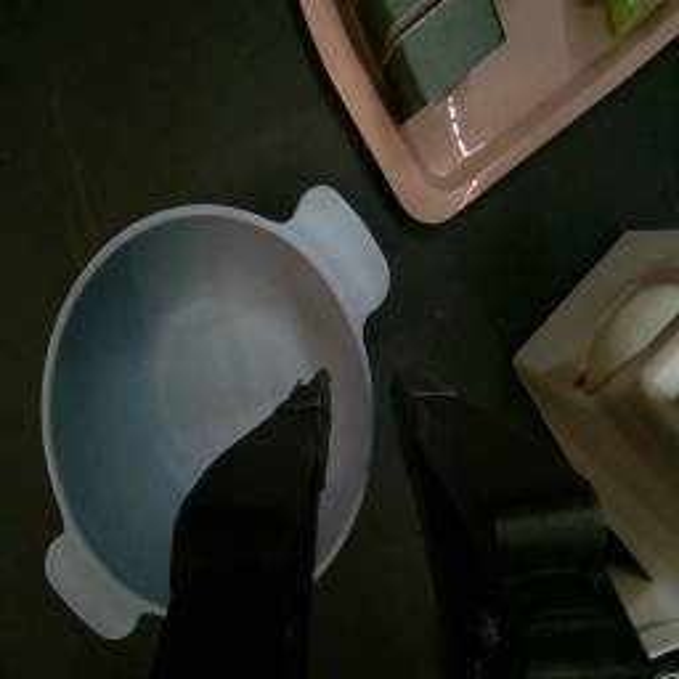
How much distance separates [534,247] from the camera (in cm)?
19.6

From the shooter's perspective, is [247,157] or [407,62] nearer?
[407,62]

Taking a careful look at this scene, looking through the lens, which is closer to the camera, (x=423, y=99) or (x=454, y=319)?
(x=423, y=99)

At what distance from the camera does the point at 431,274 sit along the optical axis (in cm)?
19.4

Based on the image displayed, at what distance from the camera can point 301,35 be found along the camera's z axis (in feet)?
0.585

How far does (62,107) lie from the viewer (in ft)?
0.574

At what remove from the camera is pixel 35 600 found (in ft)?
0.662

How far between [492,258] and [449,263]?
20mm

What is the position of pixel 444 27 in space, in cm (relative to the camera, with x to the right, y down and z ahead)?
(3.6, -8.2, 14.6)

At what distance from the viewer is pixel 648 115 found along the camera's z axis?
7.59 inches

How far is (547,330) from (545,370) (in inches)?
0.98

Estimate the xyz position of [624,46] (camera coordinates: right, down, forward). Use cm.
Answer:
(12.4, -9.5, 18.0)

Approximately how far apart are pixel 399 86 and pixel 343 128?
0.102ft

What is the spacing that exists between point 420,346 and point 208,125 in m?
0.121

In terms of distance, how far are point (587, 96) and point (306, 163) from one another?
125mm

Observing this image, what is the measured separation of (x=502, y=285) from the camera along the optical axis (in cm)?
19.7

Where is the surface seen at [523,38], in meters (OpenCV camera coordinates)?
(0.080, -0.098, 0.180)

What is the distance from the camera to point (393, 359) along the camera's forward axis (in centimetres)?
19.8

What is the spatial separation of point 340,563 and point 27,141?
7.96 inches

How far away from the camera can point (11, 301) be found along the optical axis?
0.600ft

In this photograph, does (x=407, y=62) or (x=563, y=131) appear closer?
(x=407, y=62)
